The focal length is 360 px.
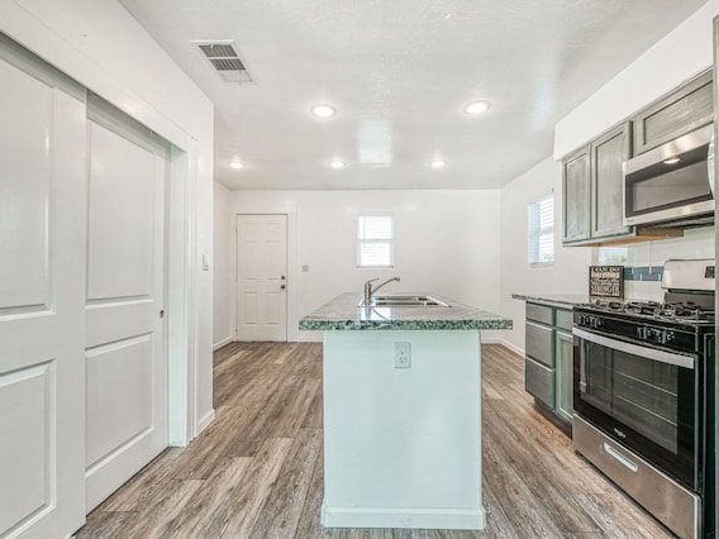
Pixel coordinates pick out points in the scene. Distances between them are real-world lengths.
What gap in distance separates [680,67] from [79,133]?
2972 mm

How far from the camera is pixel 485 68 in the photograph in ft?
7.56

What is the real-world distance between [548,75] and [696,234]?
134 centimetres

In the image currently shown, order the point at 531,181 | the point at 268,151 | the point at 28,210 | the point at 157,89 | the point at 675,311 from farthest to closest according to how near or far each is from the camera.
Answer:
the point at 531,181
the point at 268,151
the point at 157,89
the point at 675,311
the point at 28,210

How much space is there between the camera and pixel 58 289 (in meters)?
1.51

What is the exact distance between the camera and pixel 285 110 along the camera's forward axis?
2.93m

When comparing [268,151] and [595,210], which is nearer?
[595,210]

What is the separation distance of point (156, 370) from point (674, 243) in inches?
135

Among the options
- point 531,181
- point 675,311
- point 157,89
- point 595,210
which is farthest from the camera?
point 531,181

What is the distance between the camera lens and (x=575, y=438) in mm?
2275

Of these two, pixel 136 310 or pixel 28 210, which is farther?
pixel 136 310

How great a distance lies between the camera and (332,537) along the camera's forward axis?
1.57 m

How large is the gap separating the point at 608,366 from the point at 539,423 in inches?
37.8

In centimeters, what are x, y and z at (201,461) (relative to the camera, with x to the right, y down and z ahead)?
(-96, 116, 222)

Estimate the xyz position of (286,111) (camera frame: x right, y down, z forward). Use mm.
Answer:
(-587, -1275, 2953)

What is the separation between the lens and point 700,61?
1.78 metres

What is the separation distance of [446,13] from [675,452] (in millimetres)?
2278

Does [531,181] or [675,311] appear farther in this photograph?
[531,181]

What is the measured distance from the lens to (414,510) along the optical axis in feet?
5.32

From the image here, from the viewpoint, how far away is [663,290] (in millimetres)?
2384

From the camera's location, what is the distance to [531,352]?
9.86 ft

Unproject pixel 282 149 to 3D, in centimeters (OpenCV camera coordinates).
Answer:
(-81, -127, 388)

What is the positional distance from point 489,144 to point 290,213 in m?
3.20
